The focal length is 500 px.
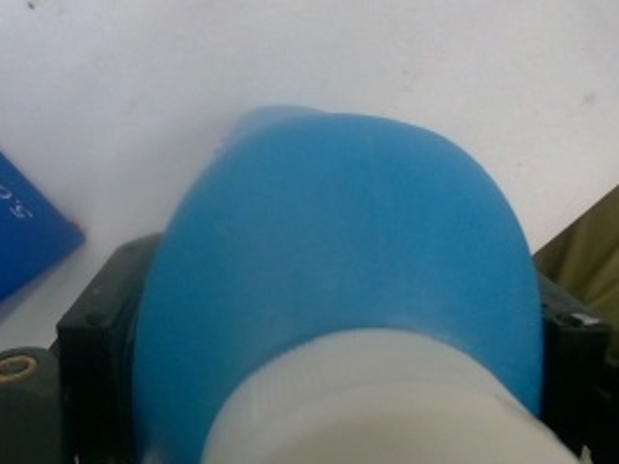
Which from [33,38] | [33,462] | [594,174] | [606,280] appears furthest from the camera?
[606,280]

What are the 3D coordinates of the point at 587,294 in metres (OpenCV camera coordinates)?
(0.220, 0.050, 0.422)

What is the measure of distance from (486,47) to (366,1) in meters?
0.054

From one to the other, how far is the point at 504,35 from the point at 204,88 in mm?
126

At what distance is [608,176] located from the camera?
23.6 centimetres

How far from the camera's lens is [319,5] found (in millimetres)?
204

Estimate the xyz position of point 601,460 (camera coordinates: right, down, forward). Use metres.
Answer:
(0.041, 0.032, 0.075)

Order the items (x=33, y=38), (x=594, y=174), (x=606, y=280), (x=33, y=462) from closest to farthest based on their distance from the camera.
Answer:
(x=33, y=462) → (x=33, y=38) → (x=594, y=174) → (x=606, y=280)

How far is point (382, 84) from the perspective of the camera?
0.703 feet

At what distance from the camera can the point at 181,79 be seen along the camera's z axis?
203 millimetres

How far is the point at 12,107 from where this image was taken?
0.196 metres

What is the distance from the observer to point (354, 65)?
0.211 m

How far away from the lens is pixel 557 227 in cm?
23.9

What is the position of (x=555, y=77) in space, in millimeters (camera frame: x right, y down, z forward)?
(103, -65, 223)

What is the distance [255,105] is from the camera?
0.686 feet

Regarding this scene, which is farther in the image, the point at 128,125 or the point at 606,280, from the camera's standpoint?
the point at 606,280

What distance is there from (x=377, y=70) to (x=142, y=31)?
0.098 meters

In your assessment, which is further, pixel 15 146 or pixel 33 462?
pixel 15 146

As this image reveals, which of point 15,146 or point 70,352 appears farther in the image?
point 15,146

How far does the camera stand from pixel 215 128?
0.209m
